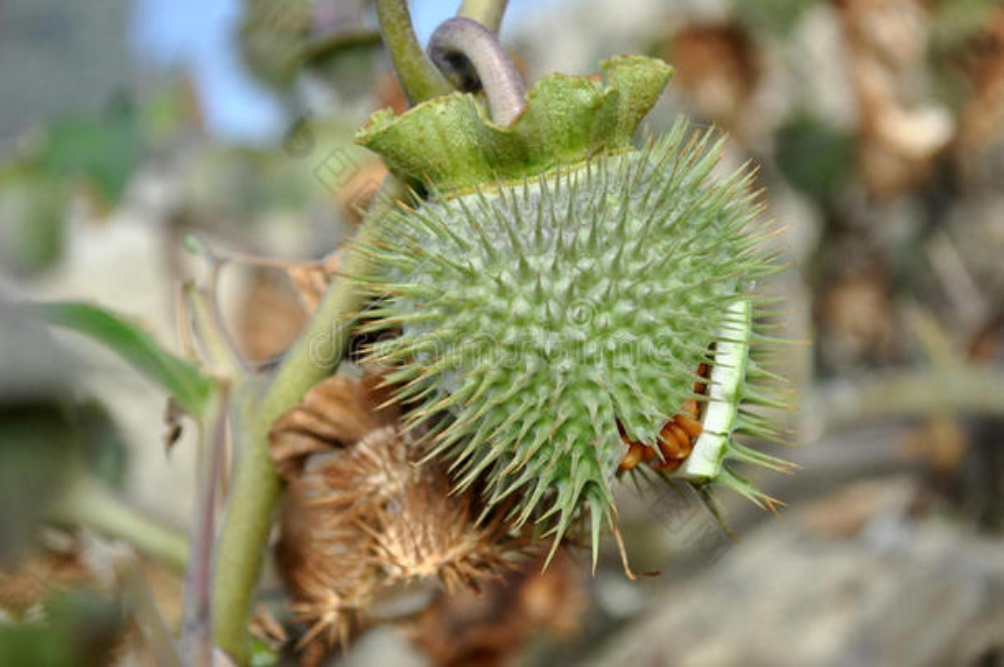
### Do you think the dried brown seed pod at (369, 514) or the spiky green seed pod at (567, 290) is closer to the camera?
the spiky green seed pod

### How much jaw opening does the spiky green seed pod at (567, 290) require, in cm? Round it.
4 cm

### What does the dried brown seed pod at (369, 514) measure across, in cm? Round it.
3 cm

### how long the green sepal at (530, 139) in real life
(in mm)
32 mm

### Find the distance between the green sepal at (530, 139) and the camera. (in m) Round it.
0.14 m

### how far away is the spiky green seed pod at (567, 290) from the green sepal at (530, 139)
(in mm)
16 mm

